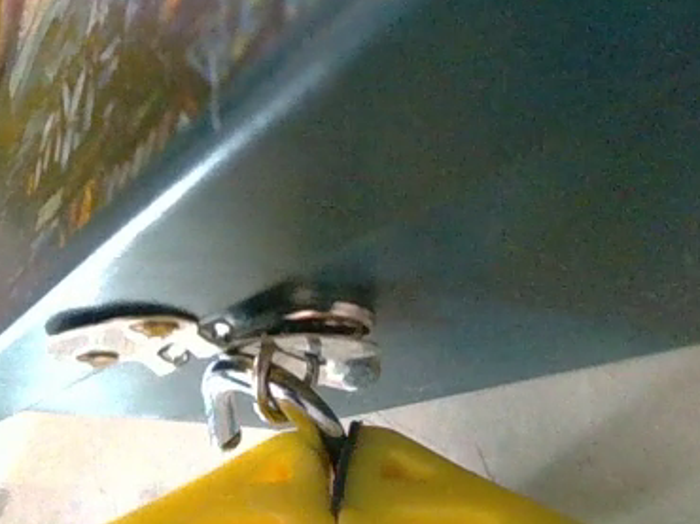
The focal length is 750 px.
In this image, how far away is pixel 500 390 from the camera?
11.8cm

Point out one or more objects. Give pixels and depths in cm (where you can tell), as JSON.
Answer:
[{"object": "thin wire ring", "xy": [296, 400]}, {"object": "silvery key", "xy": [131, 343], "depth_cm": 8.0}]

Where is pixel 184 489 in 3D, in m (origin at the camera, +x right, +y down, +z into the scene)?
(-0.017, 0.023, 0.078)

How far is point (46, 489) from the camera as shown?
0.305 m

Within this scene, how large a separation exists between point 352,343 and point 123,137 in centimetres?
3.5

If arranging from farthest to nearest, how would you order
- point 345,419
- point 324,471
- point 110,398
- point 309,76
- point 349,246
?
point 345,419 → point 110,398 → point 324,471 → point 349,246 → point 309,76

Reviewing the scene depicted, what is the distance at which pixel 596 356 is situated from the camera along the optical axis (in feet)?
0.326

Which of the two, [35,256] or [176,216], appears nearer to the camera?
[176,216]

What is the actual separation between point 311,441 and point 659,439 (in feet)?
0.144

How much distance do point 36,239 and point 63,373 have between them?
27 millimetres

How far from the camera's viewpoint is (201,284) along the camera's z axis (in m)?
0.069

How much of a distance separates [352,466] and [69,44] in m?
0.057

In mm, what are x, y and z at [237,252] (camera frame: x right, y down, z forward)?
(-9, -1, 62)

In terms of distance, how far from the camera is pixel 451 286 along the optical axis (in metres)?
0.071

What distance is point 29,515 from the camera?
12.50 inches

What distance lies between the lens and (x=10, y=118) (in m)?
0.106

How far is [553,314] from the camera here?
0.081 metres

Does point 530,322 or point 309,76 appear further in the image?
point 530,322
